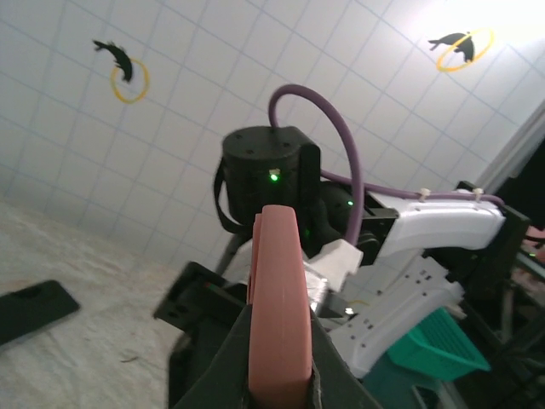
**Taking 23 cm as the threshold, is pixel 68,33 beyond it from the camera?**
yes

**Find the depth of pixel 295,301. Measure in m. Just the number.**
0.076

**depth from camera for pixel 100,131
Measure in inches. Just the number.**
25.5

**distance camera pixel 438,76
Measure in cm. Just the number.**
65.4

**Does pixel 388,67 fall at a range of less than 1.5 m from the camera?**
yes

